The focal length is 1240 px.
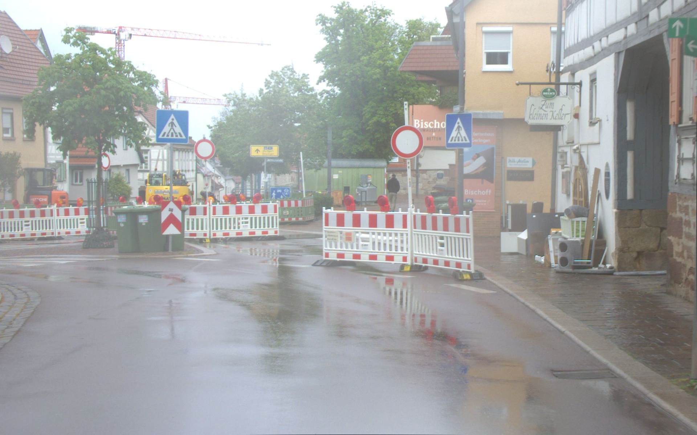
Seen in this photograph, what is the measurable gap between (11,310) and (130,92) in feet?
57.2

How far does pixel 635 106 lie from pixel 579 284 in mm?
3031

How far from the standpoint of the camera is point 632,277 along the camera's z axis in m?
19.6

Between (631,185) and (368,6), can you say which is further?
(368,6)

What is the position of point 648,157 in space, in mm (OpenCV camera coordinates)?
(4882, -899, 20083)

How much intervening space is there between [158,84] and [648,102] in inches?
609

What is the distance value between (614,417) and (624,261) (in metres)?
12.1

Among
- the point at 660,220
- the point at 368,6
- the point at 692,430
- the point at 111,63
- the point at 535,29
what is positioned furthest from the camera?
the point at 368,6

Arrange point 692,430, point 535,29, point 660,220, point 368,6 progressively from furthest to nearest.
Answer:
point 368,6 → point 535,29 → point 660,220 → point 692,430

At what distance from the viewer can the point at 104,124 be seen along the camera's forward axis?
31.0 meters

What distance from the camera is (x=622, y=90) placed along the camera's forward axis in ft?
67.2

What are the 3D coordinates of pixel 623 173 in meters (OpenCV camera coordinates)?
(4.52, -0.64, 20.32)

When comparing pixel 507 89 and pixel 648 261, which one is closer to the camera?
pixel 648 261

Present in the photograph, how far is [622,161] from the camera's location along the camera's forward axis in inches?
803

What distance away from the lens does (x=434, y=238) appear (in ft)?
71.4

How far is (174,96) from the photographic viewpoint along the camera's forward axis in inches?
1260

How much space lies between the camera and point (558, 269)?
21873 mm

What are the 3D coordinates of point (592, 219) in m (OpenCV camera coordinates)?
(4.16, 0.11, 21.01)

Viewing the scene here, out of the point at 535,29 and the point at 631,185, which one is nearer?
the point at 631,185

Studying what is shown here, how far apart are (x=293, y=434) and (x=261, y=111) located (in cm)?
5480

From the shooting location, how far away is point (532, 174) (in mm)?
34506

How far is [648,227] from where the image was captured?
20.1 metres

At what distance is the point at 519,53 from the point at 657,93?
14.3 meters
